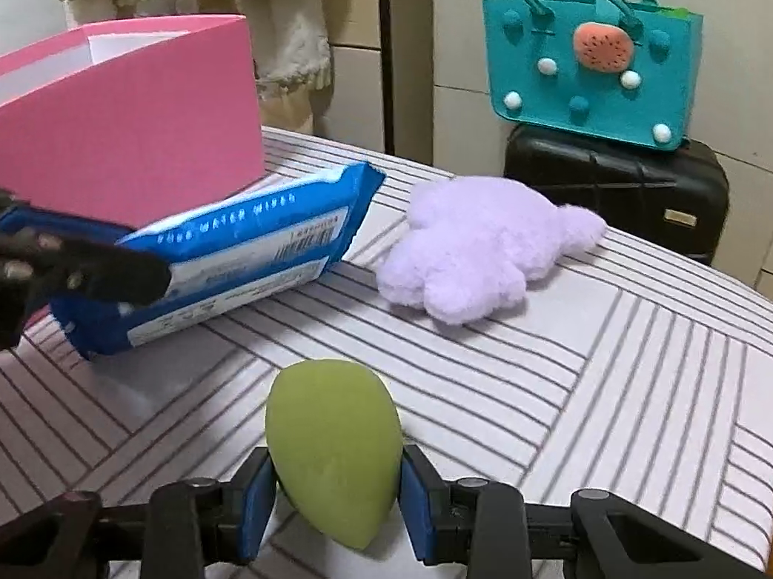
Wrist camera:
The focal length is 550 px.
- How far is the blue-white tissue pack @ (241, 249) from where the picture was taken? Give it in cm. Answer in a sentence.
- Looking through the camera, the blue-white tissue pack @ (241, 249) is about 19 cm away.
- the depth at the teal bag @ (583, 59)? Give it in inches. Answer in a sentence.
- Measured from the camera, the teal bag @ (583, 59) is 23 in away.
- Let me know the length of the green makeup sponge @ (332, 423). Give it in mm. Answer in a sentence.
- Judging from the image, the green makeup sponge @ (332, 423) is about 48 mm long.
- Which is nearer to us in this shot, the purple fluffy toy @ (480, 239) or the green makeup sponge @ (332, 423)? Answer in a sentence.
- Checking the purple fluffy toy @ (480, 239) against the green makeup sponge @ (332, 423), the one with less depth is the green makeup sponge.
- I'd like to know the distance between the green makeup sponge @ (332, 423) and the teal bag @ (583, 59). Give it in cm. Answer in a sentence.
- From the green makeup sponge @ (332, 423) to the teal bag @ (583, 59) it is 67 cm.
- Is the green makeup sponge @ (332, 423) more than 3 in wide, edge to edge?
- no
